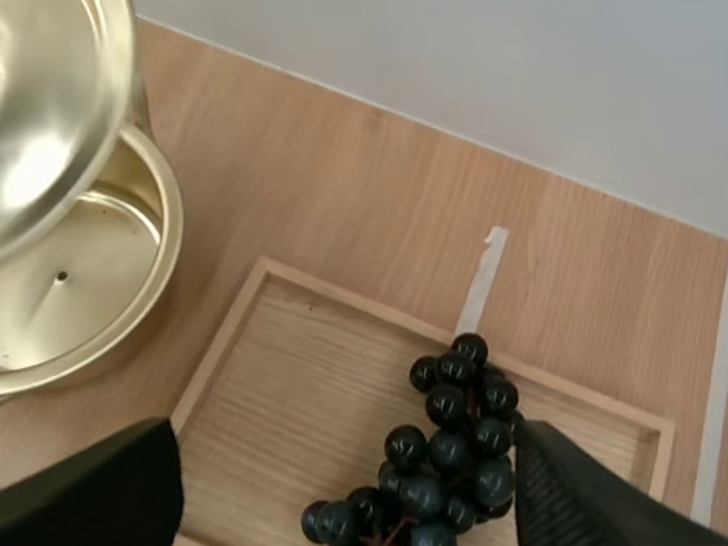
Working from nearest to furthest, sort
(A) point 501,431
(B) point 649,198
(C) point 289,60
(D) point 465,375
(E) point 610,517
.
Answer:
(E) point 610,517
(A) point 501,431
(D) point 465,375
(B) point 649,198
(C) point 289,60

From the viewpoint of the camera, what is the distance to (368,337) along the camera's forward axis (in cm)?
36.1

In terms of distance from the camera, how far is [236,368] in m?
0.35

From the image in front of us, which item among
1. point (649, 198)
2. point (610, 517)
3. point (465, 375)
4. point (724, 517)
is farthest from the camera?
point (649, 198)

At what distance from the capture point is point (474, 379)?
31.0 centimetres

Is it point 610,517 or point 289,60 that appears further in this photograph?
point 289,60

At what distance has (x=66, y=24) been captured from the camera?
231 mm

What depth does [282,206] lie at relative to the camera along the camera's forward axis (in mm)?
405

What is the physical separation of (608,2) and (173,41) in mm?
309

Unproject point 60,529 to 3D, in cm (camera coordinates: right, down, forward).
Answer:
(-4.0, 3.4, 8.2)

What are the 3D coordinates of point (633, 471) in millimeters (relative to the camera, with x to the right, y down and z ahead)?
(155, 114, 332)

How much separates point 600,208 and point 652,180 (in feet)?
0.13

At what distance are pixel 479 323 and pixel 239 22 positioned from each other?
0.26 metres

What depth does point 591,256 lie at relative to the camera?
0.40 meters

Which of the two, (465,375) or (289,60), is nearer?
(465,375)

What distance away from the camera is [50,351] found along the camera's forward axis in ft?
1.14

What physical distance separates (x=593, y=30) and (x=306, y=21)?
182 millimetres

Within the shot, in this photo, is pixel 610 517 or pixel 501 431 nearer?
pixel 610 517

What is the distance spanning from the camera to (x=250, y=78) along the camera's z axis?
44.5 centimetres

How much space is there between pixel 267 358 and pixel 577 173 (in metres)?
0.24

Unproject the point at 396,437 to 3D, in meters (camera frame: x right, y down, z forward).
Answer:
(0.016, 0.079, 0.287)

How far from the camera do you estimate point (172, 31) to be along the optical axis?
0.46 m

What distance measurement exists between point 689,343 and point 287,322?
0.26 meters
